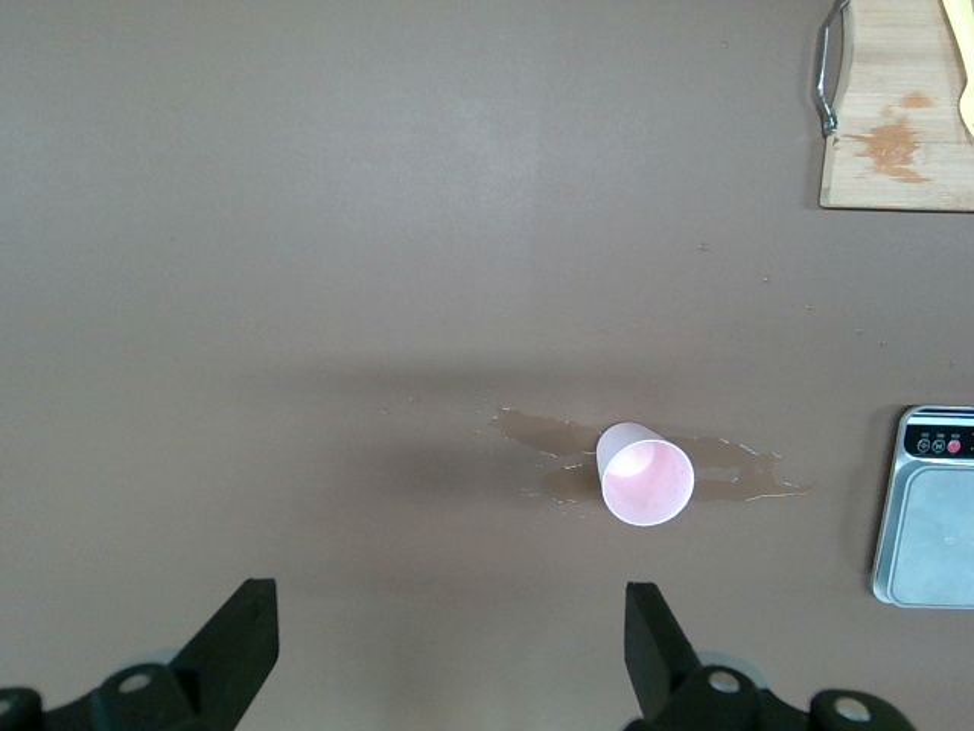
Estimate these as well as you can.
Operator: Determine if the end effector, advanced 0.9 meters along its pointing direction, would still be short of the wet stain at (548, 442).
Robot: no
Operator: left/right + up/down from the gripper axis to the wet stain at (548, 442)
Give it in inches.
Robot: 2.5 inches to the right, then 1.5 inches down
